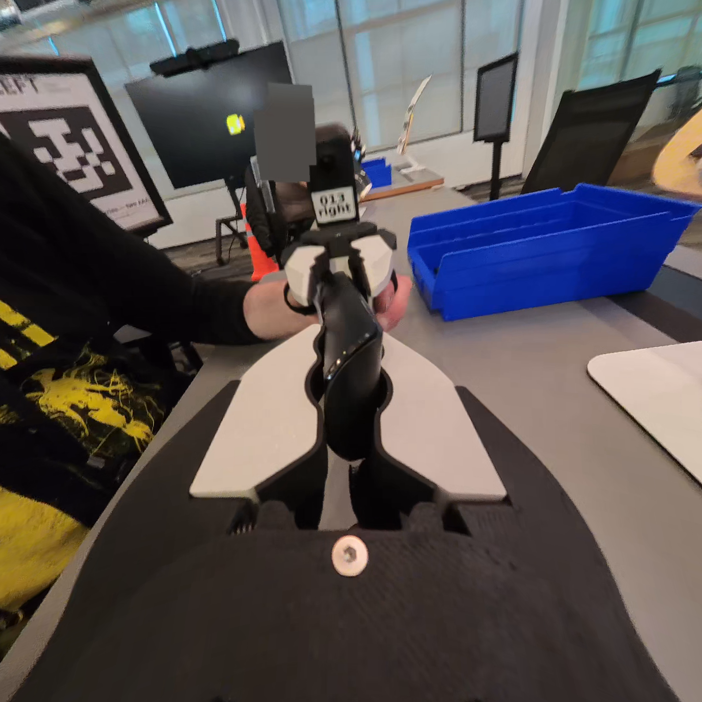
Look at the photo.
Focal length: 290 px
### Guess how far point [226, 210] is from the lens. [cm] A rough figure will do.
457

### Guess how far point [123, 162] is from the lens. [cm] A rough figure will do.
64

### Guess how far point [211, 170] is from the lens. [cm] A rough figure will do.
337

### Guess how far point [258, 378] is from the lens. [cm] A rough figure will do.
9

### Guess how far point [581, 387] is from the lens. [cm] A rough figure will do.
28

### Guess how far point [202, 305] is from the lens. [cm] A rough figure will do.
43

